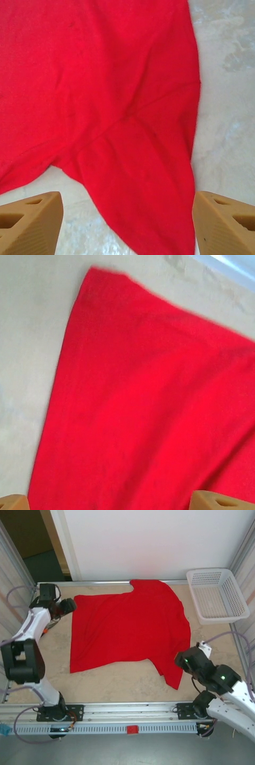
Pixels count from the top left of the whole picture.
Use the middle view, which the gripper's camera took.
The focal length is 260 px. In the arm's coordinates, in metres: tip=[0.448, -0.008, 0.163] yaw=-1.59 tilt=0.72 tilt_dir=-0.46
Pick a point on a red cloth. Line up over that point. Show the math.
Red cloth: pixel (161, 419)
Going straight down, the gripper lands at: (49, 477)
Gap right in the image ≈ 0.110 m
Gap up in the image ≈ 0.056 m
Image right, in the arm's axes = (cos(yaw), sin(yaw)) = (cos(-1.59), sin(-1.59)) = (-0.019, -1.000)
Image up, in the arm's axes = (-sin(yaw), cos(yaw)) = (1.000, -0.019)
Move = gap right × image right + gap up × image up = 0.110 × (-0.019, -1.000) + 0.056 × (1.000, -0.019) = (0.054, -0.111) m
Target = tip + move = (0.448, -0.008) + (0.054, -0.111) = (0.502, -0.119) m
Length of the move = √(0.054² + (-0.111)²) = 0.123 m
Lined up before the move (within 0.02 m)? 0.123 ≥ 0.02, so no
